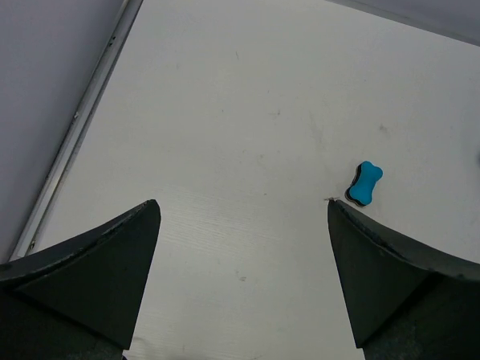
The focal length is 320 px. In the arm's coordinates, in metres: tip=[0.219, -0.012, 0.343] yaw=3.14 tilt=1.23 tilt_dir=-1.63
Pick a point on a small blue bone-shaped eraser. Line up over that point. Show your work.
Small blue bone-shaped eraser: pixel (359, 193)
Where the gripper would land: (218, 257)
Offset right in the image ≈ 0.215 m
Offset up in the image ≈ 0.101 m
Image right, in the arm's axes = (cos(yaw), sin(yaw)) = (cos(3.14), sin(3.14)) = (-1.000, 0.002)
Image up, in the arm's axes = (-sin(yaw), cos(yaw)) = (-0.002, -1.000)
Move = offset right * image right + offset up * image up = 0.215 * (-1.000, 0.002) + 0.101 * (-0.002, -1.000) = (-0.215, -0.101) m
Target = tip + move = (0.219, -0.012) + (-0.215, -0.101) = (0.004, -0.113) m
Length of the move = sqrt((-0.215)^2 + (-0.101)^2) = 0.238 m
Lined up before moving (within 0.02 m)? 0.238 >= 0.02, so no
